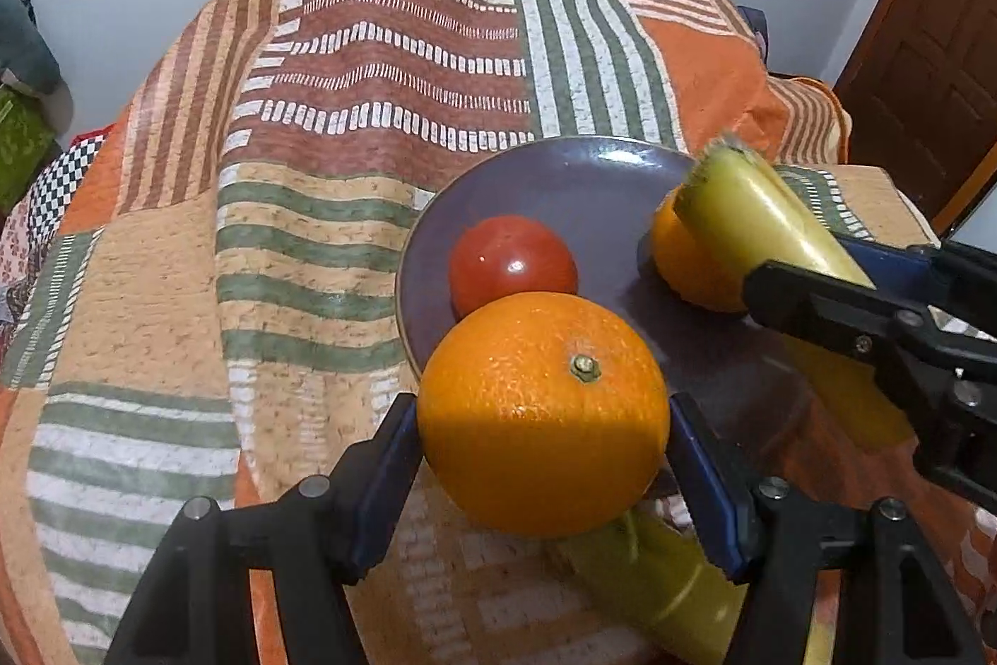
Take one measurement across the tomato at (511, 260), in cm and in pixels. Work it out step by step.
Real size ≈ 4.6 cm
Edge pixels: (447, 275), (567, 248)
Size in the image = √((567 − 447)² + (275 − 248)²) = 123 px
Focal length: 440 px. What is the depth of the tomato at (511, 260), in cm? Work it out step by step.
Distance from the camera = focal length × real size / size in the image = 440 × 4.6 / 123 = 16.5 cm
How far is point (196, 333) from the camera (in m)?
0.159
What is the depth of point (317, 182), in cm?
19.1
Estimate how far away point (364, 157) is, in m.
0.204
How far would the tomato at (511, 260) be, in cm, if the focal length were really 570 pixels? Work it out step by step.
Distance from the camera = focal length × real size / size in the image = 570 × 4.6 / 123 = 21.3 cm
